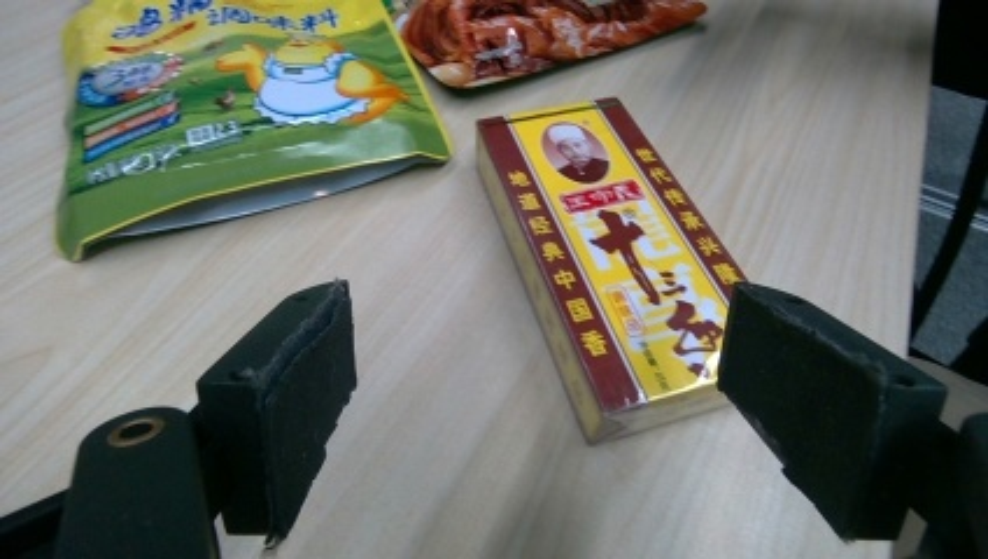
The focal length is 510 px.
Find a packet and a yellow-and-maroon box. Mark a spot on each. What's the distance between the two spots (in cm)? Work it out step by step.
Packet: at (252, 108), depth ≈ 19.1 cm
Yellow-and-maroon box: at (630, 269), depth ≈ 15.1 cm
Offset in the image plane ≈ 14.6 cm
Depth offset = 19.1 - 15.1 = 4.0 cm
Distance = √(offset in the image plane² + depth offset²) = √(14.6² + 4.0²) = 15.1 cm
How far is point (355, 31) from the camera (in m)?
0.244
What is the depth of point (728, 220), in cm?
19.6
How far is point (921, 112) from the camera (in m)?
0.240
